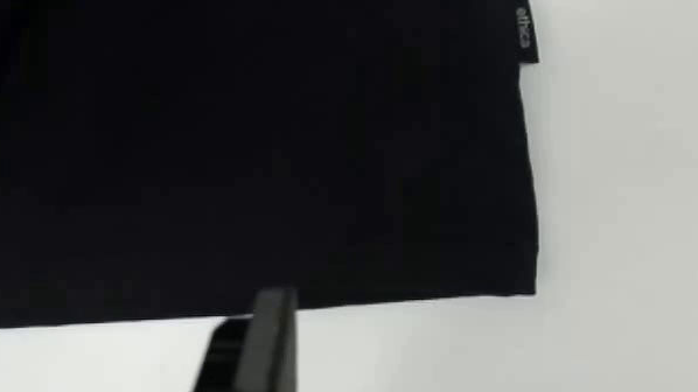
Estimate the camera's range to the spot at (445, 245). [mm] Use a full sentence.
Measured from the camera, the spot at (445, 245) is 329 millimeters away.
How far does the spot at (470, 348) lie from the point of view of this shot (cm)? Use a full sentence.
From where the picture was taken, the spot at (470, 348) is about 34.7 centimeters away.
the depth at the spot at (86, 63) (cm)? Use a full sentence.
The spot at (86, 63) is at a depth of 33.5 centimeters.
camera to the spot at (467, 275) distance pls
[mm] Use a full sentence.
The spot at (467, 275) has a depth from the camera of 333 millimeters.
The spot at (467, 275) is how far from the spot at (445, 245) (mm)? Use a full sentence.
A straight line from the spot at (445, 245) to the spot at (467, 275) would be 16 millimeters long.
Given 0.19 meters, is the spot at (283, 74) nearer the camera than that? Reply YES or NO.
NO
